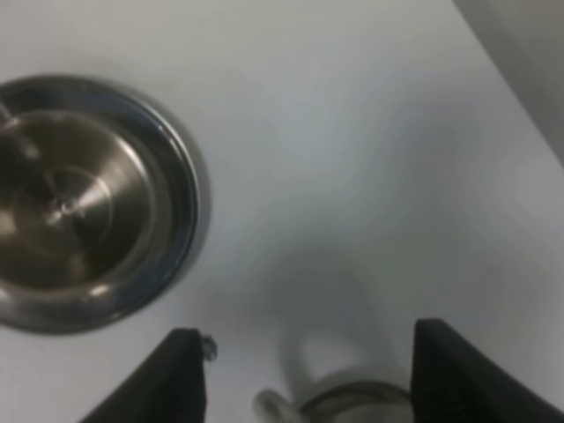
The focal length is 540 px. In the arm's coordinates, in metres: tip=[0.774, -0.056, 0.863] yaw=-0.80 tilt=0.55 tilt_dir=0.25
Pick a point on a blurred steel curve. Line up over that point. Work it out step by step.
Blurred steel curve: at (344, 399)
Going straight down, the gripper lands at: (206, 304)
Offset right in the image: about 0.059 m
Offset up in the image: about -0.041 m
Image right, in the arm's axes = (cos(yaw), sin(yaw)) = (cos(-0.80), sin(-0.80)) = (0.697, -0.717)
Image up, in the arm's axes = (-sin(yaw), cos(yaw)) = (0.717, 0.697)
Move = offset right * image right + offset up * image up = 0.059 * (0.697, -0.717) + (-0.041) * (0.717, 0.697) = (0.012, -0.071) m
Target = tip + move = (0.774, -0.056) + (0.012, -0.071) = (0.786, -0.127) m
Length of the move = sqrt(0.012^2 + (-0.071)^2) = 0.072 m
Lined up before moving (within 0.02 m)? 0.072 >= 0.02, so no
